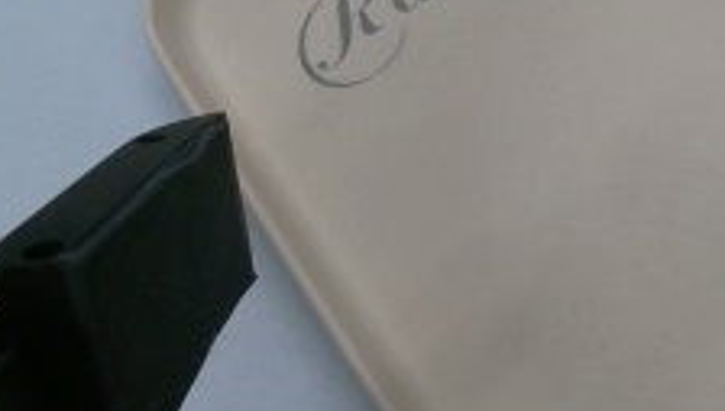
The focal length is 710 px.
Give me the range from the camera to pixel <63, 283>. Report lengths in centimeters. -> Around 7.0 centimeters.
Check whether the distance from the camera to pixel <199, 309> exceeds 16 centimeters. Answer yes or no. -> no
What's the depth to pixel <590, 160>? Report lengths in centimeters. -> It's 16.5 centimeters away.
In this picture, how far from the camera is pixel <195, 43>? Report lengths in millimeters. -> Pixel <195, 43> sits about 203 millimeters away.
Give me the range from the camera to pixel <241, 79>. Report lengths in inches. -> The camera is 7.7 inches from pixel <241, 79>.
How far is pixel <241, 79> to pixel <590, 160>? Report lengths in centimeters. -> Just about 9.5 centimeters.
